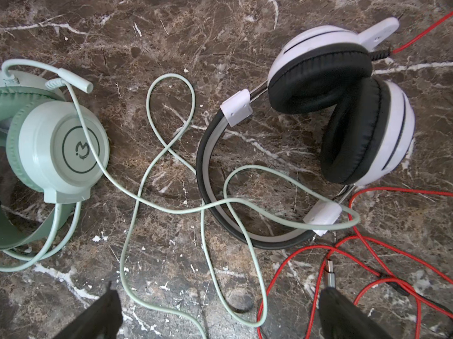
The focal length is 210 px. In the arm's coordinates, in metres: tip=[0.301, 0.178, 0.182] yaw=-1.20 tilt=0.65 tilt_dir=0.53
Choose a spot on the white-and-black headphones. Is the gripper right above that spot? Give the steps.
White-and-black headphones: pixel (343, 103)
Spot straight below the gripper: (236, 247)
Offset right in the picture: about 0.117 m
Offset up in the picture: about 0.143 m
Picture right, in the arm's axes = (cos(yaw), sin(yaw)) = (cos(-1.20), sin(-1.20)) = (0.362, -0.932)
Picture up, in the arm's axes = (-sin(yaw), cos(yaw)) = (0.932, 0.362)
Move = offset right * picture right + offset up * picture up = 0.117 * (0.362, -0.932) + 0.143 * (0.932, 0.362) = (0.176, -0.057) m
Goal = tip + move = (0.301, 0.178) + (0.176, -0.057) = (0.477, 0.121) m
Length of the move = sqrt(0.176^2 + (-0.057)^2) = 0.185 m
Lined up (within 0.02 m)? 0.185 >= 0.02, so no
